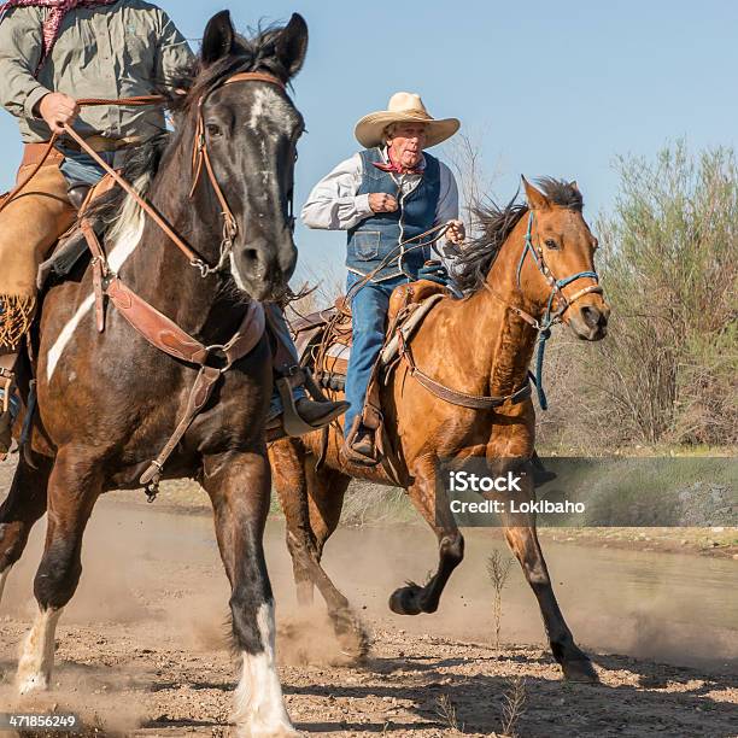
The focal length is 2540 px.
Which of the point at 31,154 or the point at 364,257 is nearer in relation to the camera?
the point at 31,154

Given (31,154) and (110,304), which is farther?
(31,154)

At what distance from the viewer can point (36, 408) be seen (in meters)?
11.2

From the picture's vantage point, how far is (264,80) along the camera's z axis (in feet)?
31.8

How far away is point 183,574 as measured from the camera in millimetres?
23642

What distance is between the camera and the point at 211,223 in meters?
9.97

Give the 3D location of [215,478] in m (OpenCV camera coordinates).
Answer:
(-0.63, 0.45, 10.45)

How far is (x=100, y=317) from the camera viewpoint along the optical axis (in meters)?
10.4

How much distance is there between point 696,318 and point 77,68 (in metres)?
26.4

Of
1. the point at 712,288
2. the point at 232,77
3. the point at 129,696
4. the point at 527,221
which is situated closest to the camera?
the point at 232,77

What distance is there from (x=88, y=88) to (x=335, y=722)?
3.33 m

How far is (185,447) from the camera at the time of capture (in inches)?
406

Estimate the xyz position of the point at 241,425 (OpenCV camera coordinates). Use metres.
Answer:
(-0.52, 0.23, 10.40)

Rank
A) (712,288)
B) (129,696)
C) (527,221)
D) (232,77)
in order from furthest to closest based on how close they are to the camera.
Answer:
(712,288), (527,221), (129,696), (232,77)

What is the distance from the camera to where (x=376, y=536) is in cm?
3260

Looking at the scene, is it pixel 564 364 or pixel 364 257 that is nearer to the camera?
pixel 364 257

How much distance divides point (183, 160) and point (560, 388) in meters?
29.2

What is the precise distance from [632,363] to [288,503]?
782 inches

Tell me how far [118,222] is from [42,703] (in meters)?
2.08

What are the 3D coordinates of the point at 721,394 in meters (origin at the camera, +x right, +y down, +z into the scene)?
(5.13, 0.38, 36.86)

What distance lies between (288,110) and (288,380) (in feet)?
8.95

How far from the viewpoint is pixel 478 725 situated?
1191 cm

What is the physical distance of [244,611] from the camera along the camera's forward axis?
9828 millimetres
